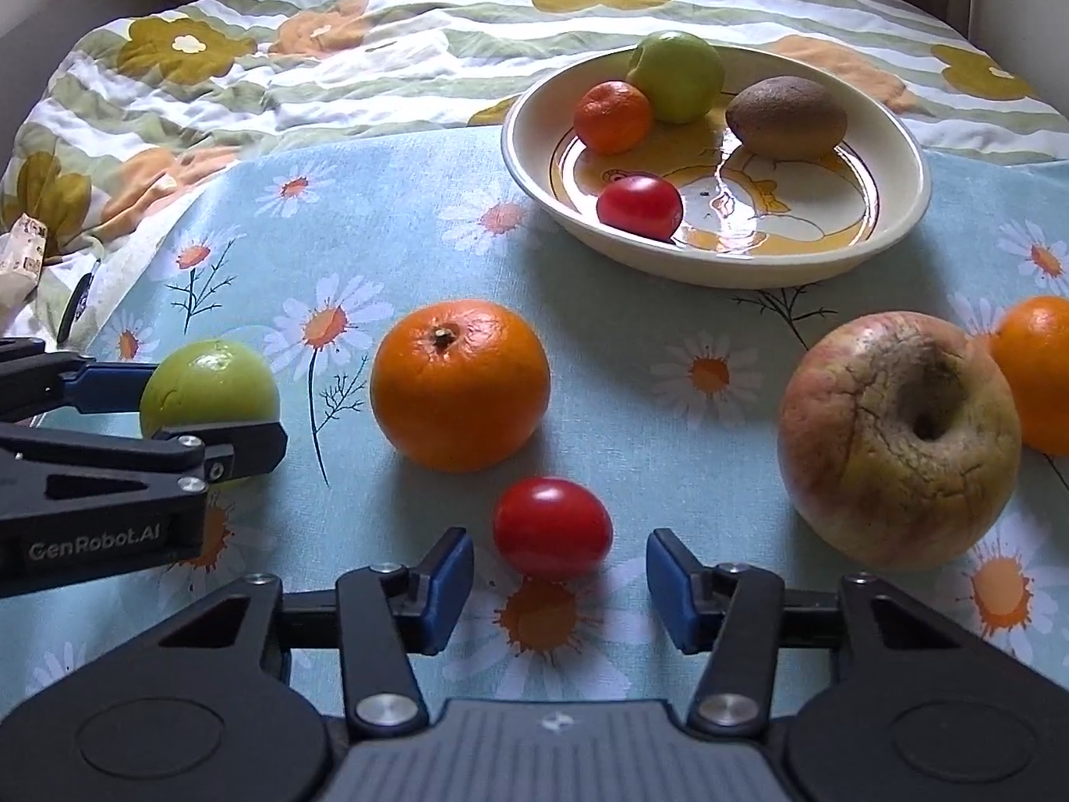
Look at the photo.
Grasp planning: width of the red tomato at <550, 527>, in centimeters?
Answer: ~3.3 cm.
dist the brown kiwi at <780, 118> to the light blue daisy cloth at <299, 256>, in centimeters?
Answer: ~24.5 cm.
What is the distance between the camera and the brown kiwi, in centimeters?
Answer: ~23.6 cm.
